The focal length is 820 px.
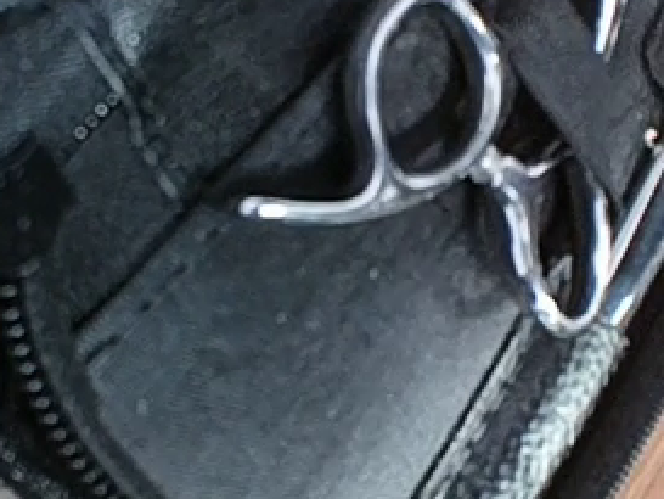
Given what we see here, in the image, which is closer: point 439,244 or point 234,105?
point 234,105

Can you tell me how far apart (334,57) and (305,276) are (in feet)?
0.08

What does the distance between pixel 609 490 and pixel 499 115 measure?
7.1 centimetres

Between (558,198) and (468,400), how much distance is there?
0.03m

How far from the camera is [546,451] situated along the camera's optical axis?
0.412 ft

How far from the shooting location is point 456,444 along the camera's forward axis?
11.8 cm

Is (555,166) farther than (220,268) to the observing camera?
Yes

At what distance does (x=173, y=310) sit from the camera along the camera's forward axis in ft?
0.27

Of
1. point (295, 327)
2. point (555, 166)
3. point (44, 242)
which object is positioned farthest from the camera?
point (555, 166)

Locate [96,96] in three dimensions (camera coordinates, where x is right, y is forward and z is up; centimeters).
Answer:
(-2.1, 7.1, 1.4)

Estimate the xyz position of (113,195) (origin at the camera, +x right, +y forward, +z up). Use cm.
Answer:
(-2.1, 7.6, 0.5)

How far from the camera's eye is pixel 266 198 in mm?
87

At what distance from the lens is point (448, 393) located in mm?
116

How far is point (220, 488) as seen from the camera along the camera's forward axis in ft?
0.30

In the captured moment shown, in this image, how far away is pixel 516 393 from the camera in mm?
125

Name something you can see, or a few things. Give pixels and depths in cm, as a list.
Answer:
- grey woven strip (499, 473): 12.1 cm

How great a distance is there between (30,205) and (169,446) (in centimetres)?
3.3

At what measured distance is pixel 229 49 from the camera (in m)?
0.08
